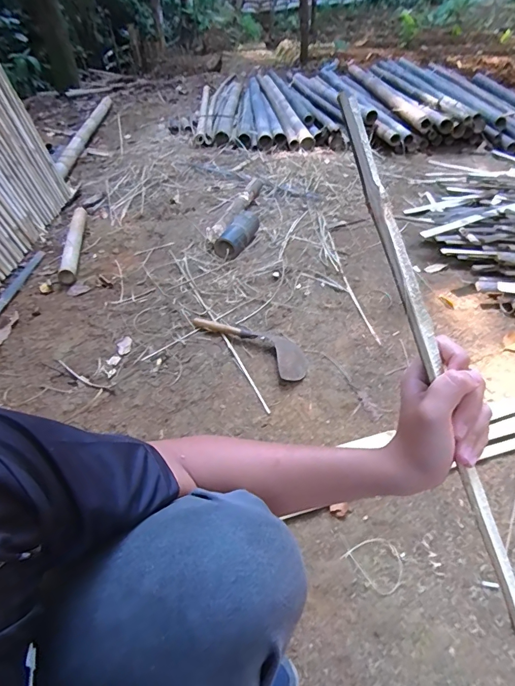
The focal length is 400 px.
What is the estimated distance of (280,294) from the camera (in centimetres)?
136.8

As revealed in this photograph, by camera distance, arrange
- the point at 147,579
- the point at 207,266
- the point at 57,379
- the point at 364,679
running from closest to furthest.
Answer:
the point at 147,579, the point at 364,679, the point at 57,379, the point at 207,266

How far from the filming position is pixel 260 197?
1.95 m

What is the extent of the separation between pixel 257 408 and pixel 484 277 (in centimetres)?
95.0

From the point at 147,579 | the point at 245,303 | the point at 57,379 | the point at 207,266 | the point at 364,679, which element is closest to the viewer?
the point at 147,579

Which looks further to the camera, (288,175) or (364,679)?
(288,175)

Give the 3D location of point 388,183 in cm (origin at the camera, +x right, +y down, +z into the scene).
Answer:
(70.6, -86.2, 218.2)

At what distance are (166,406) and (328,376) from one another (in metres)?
0.43

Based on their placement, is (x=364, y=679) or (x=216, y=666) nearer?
(x=216, y=666)

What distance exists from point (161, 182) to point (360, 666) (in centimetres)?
217.8

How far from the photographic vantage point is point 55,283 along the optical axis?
148.0cm

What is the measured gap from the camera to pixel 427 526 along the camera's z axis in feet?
2.60

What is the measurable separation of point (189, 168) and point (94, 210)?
2.085 feet

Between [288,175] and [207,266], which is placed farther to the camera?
[288,175]

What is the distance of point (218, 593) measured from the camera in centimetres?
26.2

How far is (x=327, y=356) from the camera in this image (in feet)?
3.73

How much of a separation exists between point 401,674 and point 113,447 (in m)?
0.61

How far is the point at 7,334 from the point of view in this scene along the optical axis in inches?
48.52

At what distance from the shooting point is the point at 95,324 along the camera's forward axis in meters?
1.28

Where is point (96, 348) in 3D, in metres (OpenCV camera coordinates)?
(-0.471, 0.016, 1.184)

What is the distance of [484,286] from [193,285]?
3.241ft

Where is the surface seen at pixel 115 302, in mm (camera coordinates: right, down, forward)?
(-480, -137, 1368)

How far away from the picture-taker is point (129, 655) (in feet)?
0.89
